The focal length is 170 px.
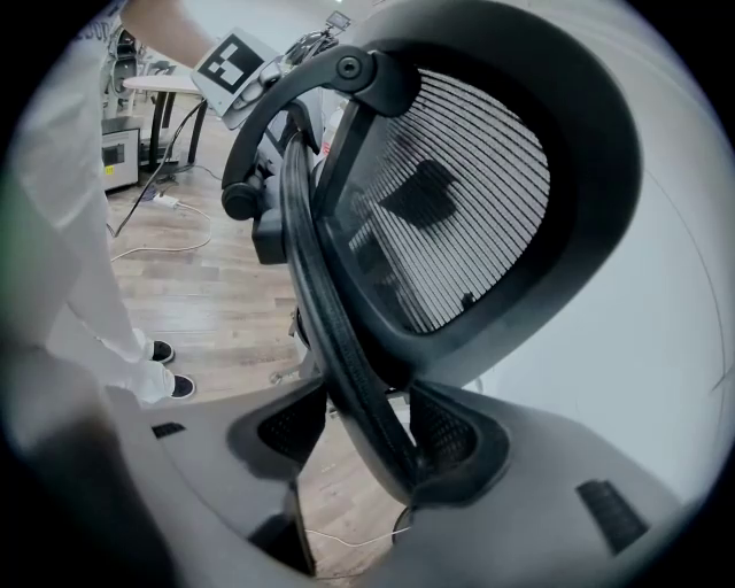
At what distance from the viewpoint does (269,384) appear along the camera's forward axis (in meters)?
0.79

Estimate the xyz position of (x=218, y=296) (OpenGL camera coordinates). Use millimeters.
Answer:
(-874, -20, -817)

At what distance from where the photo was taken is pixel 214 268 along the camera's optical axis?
863 millimetres

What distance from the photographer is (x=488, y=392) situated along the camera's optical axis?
1.802 feet

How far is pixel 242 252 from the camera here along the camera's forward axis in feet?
3.45

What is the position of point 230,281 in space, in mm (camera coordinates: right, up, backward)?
(-864, 72, -905)

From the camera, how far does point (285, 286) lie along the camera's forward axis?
1161 millimetres

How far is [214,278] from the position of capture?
33.03 inches

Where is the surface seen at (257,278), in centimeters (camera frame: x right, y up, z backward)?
(-75.3, 10.1, -104.8)

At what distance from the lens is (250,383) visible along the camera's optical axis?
73.1 cm

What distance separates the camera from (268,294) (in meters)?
1.05

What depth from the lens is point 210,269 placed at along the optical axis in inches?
33.21

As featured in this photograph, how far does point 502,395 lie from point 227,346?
155.5 centimetres
